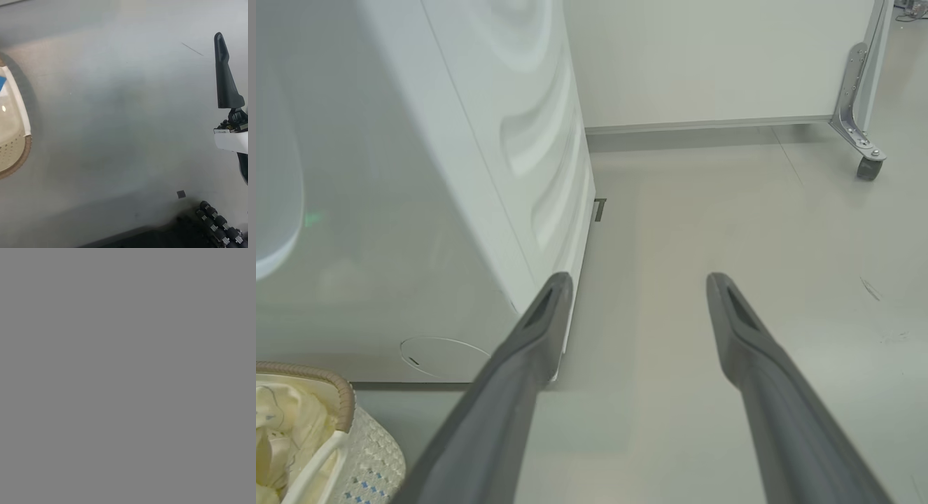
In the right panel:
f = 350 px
[INFO] the basket at (268, 371) distance to camera (meters): 0.354
[INFO] the washing machine at (493, 139) z distance from camera (meters): 0.301
[INFO] depth of point (431, 357) (meters): 0.387
[INFO] estimated depth of the caster at (867, 165) (meters): 0.677
